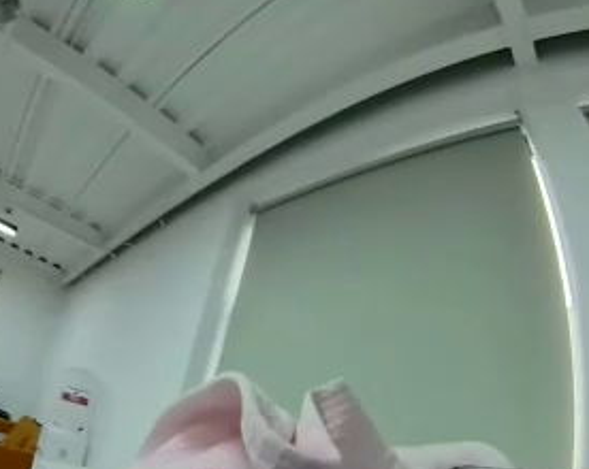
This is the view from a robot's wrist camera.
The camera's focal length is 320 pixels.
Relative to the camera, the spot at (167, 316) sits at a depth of 188 cm.
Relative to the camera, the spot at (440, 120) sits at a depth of 151 cm.
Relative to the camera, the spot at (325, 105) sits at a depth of 173 cm.
